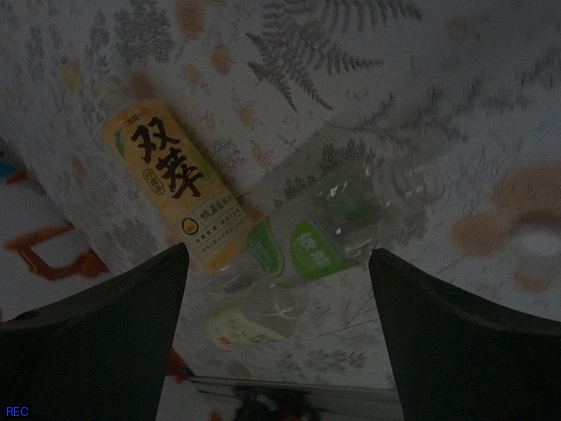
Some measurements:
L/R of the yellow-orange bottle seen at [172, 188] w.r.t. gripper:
left
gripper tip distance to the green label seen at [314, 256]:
7.4 cm
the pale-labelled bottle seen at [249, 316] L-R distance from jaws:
left 2.9 cm
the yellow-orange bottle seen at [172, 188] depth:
28.5 cm
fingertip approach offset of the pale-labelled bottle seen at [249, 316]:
5.0 cm
